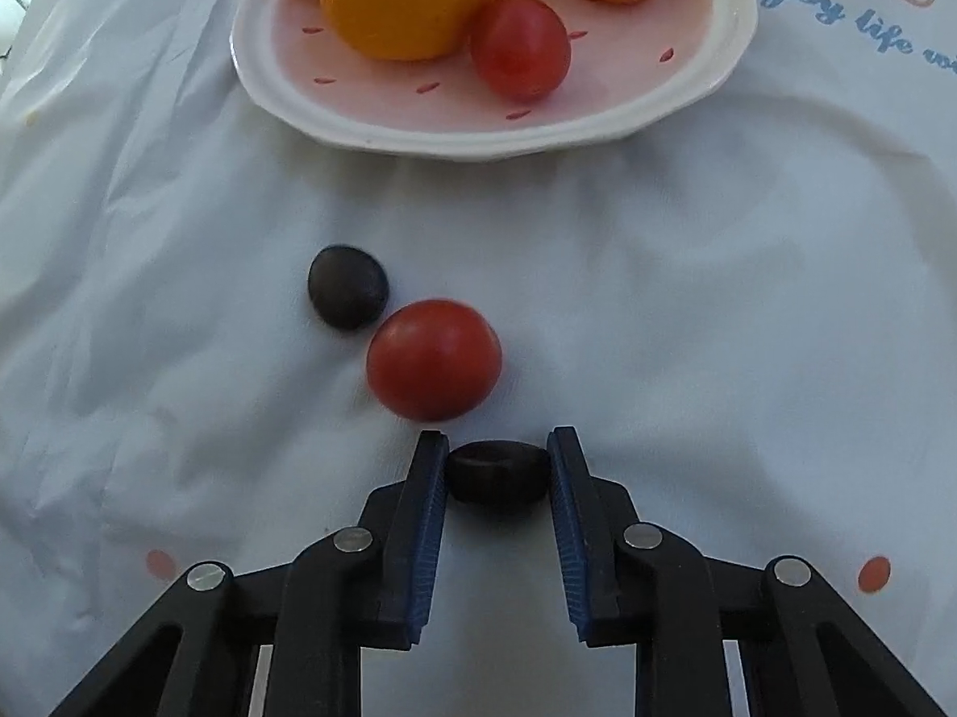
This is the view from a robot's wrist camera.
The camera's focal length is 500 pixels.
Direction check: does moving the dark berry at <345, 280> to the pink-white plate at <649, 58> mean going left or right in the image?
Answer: right
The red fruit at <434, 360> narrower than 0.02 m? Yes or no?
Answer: No
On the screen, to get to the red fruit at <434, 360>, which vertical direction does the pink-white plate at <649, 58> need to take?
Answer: down
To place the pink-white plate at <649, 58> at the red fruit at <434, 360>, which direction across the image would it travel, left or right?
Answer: left
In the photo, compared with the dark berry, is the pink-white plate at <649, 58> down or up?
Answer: up
